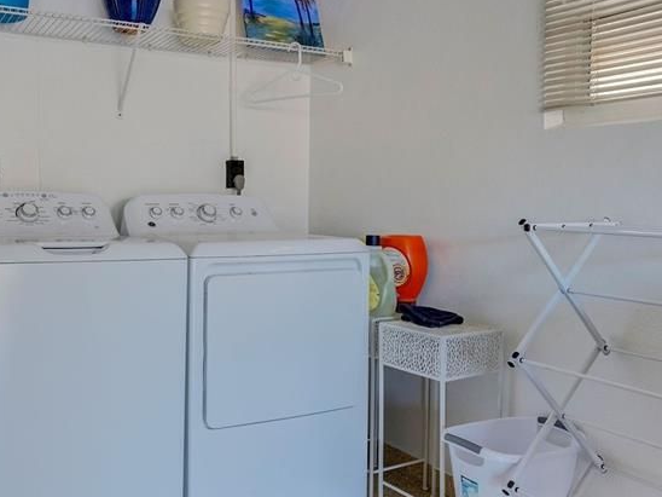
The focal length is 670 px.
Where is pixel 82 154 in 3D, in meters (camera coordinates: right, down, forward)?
(-0.96, -0.37, 2.48)

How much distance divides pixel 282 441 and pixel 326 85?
1673mm

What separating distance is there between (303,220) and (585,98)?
55.9 inches

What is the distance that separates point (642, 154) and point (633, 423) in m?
0.74

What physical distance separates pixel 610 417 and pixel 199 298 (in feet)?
4.02

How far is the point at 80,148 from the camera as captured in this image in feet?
8.12

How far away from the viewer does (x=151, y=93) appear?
8.76 ft

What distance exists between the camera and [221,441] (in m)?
2.04

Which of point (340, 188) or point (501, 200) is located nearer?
point (501, 200)

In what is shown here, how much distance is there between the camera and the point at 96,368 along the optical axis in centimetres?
180

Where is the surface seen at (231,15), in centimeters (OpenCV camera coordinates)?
(-44, -102, 291)

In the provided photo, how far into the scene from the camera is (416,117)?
266 centimetres

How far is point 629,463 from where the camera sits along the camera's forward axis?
2.03 meters

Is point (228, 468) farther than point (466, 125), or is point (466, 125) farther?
point (466, 125)

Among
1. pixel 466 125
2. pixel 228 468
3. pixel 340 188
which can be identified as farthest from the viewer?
pixel 340 188

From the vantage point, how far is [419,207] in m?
2.65

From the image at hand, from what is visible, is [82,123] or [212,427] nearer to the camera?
[212,427]

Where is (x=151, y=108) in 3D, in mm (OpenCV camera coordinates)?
(-738, -577, 2673)

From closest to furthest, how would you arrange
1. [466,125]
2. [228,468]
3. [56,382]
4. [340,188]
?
[56,382]
[228,468]
[466,125]
[340,188]

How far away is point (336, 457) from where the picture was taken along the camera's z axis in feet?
7.62

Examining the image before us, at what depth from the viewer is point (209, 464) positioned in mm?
2024

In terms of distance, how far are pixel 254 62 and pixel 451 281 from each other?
4.29 feet

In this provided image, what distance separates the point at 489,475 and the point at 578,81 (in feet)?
3.84
